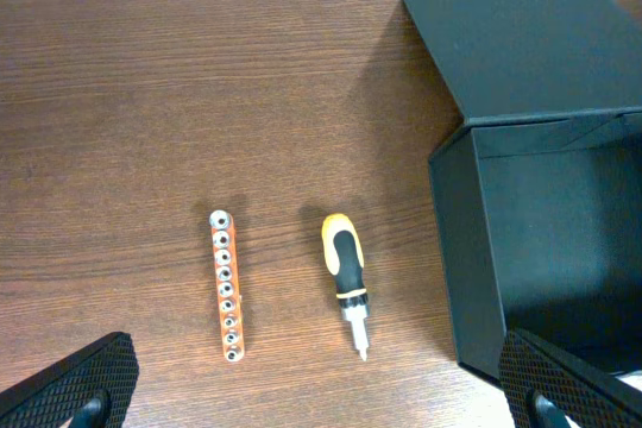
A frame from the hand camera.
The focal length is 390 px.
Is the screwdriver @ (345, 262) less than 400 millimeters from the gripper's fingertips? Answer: Yes.
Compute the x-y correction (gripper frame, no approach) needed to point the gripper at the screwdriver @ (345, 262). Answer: Right 20 millimeters and down 94 millimeters.
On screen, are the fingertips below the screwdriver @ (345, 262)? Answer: Yes.
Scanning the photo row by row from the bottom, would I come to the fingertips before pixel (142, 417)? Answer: No.
